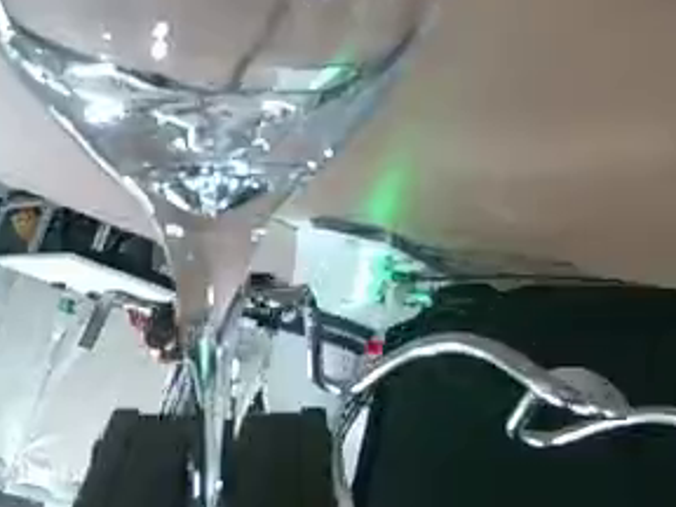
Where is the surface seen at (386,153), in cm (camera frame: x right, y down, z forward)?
(4.5, -9.6, 86.6)

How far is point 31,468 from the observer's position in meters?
4.058

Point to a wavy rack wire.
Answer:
[620,418]

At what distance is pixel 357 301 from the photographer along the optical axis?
3.841 feet

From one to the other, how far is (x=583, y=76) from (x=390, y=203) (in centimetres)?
45.4

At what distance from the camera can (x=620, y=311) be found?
3.679 feet

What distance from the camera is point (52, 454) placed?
3962mm

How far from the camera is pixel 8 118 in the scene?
1136 millimetres

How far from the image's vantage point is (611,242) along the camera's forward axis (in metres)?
0.937

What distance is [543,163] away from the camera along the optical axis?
76.9 centimetres

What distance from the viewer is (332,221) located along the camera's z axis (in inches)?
46.37

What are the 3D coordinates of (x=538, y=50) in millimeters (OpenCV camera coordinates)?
(126, -129, 575)
